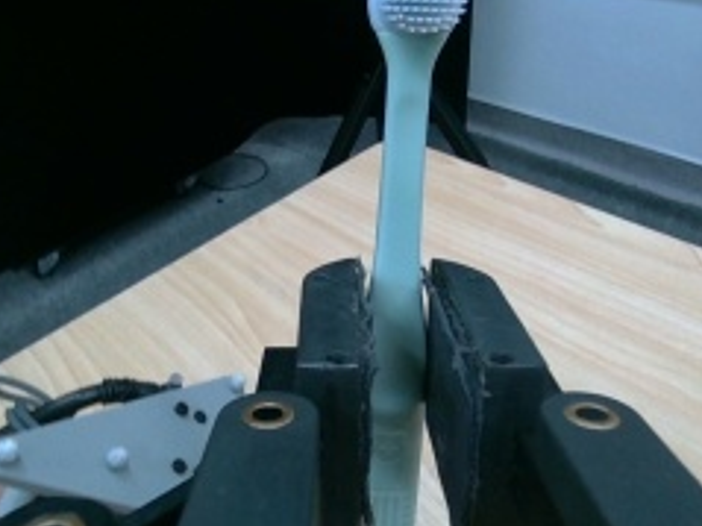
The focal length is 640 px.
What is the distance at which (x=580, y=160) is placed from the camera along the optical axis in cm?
166.8

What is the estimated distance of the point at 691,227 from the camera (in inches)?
55.50

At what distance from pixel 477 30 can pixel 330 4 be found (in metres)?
0.404

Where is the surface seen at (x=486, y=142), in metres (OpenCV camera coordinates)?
(0.375, -0.335, 1.790)

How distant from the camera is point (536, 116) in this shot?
1691 mm

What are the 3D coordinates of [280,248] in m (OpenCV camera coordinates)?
(-0.053, -0.011, 0.475)

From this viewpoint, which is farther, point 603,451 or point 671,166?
point 671,166

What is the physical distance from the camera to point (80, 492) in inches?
6.12

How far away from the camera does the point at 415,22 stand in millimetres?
96

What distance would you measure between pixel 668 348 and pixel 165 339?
11.94 inches

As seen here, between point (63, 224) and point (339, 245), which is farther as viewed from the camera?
point (63, 224)

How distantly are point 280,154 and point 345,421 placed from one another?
179.8cm

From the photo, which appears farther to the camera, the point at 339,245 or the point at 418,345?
the point at 339,245

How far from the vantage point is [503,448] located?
0.251 feet

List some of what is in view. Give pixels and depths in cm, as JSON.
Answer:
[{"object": "slim pale toothbrush", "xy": [395, 274], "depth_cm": 10.0}]

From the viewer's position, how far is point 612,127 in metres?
1.563

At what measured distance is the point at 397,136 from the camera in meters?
0.101

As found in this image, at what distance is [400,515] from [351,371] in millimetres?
39
